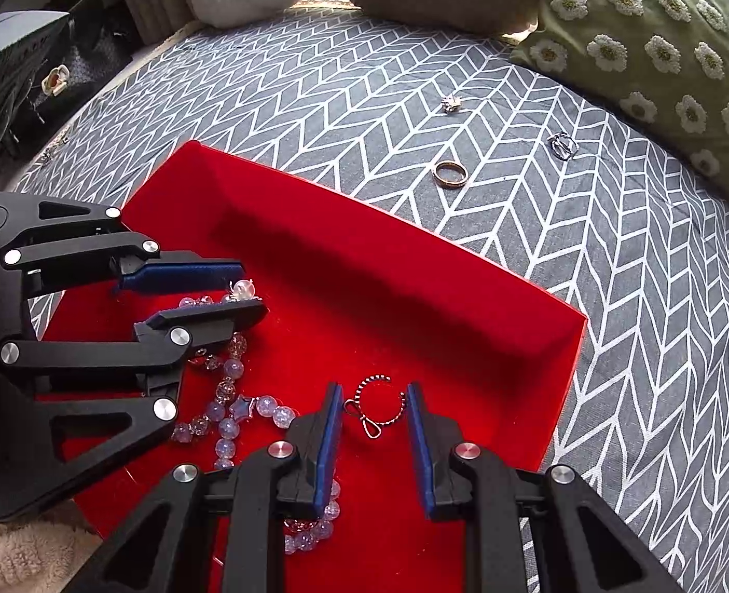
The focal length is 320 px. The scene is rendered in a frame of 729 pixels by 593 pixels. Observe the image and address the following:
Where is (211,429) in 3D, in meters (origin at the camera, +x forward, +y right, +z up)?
(0.130, -0.073, -0.063)

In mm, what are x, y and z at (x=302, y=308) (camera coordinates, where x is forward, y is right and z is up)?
(155, -31, -6)

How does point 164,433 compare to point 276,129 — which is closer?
point 164,433

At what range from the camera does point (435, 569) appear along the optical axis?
101 millimetres

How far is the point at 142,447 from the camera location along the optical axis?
0.216 feet

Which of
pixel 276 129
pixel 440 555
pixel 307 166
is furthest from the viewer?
pixel 276 129

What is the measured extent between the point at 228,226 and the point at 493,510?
7.45 inches

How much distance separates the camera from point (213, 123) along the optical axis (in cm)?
23.7

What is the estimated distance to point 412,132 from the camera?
0.21 m

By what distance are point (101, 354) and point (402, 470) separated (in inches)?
4.82

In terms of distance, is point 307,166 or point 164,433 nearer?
point 164,433

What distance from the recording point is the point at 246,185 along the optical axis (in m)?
0.15

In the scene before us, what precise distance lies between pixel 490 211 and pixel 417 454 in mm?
148

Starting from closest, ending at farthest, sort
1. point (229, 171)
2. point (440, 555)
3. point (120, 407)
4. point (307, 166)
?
point (120, 407), point (440, 555), point (229, 171), point (307, 166)

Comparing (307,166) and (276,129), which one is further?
(276,129)

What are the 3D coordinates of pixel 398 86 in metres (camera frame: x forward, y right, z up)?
(0.239, 0.029, 0.187)

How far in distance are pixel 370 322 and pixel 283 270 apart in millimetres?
54

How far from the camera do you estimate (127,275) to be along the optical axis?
0.324 feet

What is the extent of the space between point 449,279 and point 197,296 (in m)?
0.13

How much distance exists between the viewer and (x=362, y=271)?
154 millimetres

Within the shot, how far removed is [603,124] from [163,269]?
360mm

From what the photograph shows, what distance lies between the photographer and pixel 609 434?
0.12 meters

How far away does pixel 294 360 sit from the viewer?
0.14m
